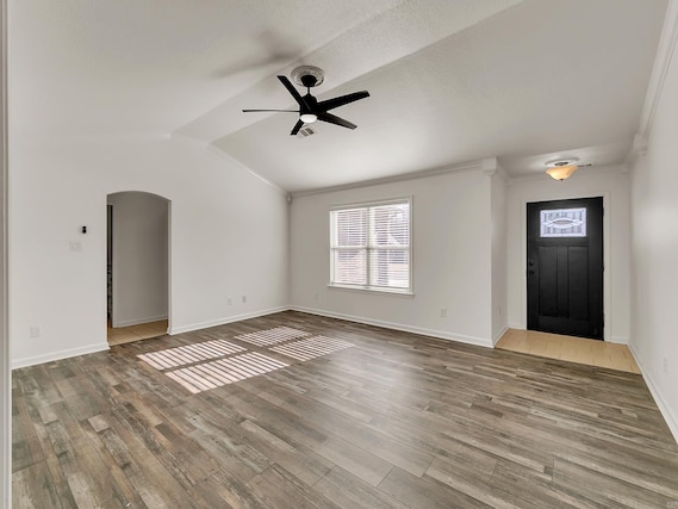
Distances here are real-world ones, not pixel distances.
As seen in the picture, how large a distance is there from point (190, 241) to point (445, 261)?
13.3ft

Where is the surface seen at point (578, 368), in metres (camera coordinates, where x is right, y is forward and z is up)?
(2.66, 3.68, -1.28)

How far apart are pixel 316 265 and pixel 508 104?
13.9 feet

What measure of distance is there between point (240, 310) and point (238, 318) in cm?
16

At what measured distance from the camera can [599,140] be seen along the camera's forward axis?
379 cm

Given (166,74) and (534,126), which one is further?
(534,126)

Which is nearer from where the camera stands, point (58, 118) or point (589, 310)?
point (58, 118)

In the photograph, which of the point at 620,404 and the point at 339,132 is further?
the point at 339,132

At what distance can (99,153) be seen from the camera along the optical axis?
4022mm

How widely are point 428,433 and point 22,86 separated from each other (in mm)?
4314

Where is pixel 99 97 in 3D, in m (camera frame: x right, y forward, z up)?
(-2.37, 2.99, 1.55)

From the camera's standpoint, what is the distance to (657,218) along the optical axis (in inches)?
115

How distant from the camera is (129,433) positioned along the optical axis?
2.22m

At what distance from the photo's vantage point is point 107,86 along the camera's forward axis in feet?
9.25

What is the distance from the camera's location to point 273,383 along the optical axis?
3136mm

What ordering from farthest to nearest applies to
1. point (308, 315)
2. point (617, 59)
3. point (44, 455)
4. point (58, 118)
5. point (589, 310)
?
point (308, 315), point (589, 310), point (58, 118), point (617, 59), point (44, 455)

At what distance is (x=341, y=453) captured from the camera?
208cm

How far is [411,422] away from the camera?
8.10ft

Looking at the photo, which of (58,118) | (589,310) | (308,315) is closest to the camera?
(58,118)

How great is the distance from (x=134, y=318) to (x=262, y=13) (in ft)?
17.9

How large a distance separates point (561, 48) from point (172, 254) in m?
5.13

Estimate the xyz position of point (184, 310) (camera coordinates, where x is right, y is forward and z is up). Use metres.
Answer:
(-2.51, 4.95, -0.90)

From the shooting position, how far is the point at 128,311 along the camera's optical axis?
5.47 meters
